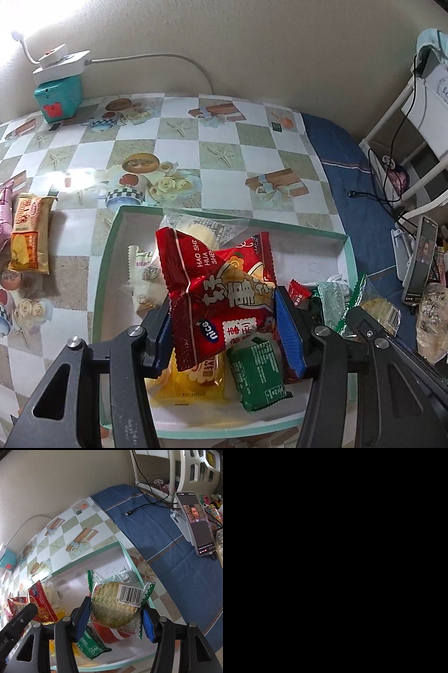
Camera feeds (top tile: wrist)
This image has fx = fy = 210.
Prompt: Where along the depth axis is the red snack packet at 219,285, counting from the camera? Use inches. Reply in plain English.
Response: Estimated at 3.7 inches.

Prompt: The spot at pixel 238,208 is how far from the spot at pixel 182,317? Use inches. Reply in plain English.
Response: My estimate is 7.6 inches.

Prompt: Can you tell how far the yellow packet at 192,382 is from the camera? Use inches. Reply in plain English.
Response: Its depth is about 5.1 inches.

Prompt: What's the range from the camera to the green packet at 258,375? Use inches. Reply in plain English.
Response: It's 6.1 inches away.

